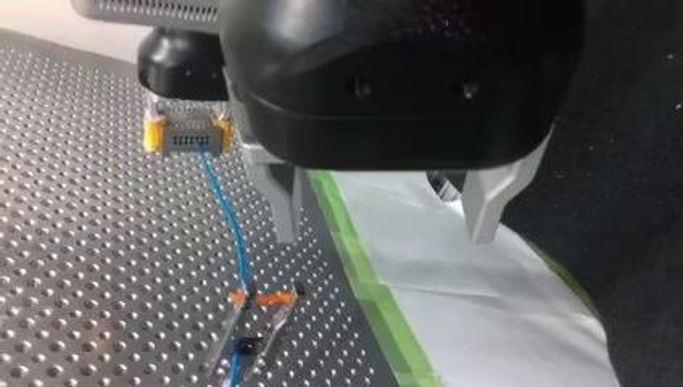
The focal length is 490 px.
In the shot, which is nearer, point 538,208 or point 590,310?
point 590,310

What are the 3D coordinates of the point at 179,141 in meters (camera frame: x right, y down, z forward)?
(-0.130, -0.052, 0.380)

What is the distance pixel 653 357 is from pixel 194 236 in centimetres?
56.3

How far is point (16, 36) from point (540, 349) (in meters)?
0.806

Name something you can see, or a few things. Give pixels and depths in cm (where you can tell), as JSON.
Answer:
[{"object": "white sheet", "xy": [450, 297], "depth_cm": 60.8}, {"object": "slim post", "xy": [235, 318], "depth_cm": 22.6}, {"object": "cable", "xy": [234, 224]}]

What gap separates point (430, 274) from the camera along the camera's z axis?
2.076 feet

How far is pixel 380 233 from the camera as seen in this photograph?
2.192 ft

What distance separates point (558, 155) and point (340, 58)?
803 mm

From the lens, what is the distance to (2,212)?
1.371 feet

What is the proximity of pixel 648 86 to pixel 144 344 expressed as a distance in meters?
0.717

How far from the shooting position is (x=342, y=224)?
63.1 cm

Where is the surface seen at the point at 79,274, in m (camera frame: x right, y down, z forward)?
(-0.218, 0.054, 0.401)

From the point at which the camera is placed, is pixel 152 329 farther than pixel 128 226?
No

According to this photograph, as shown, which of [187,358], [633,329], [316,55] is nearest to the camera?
[316,55]

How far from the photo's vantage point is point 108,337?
0.366m

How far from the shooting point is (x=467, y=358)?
52.2 centimetres

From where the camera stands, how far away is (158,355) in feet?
1.223

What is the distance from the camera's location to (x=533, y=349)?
599 millimetres
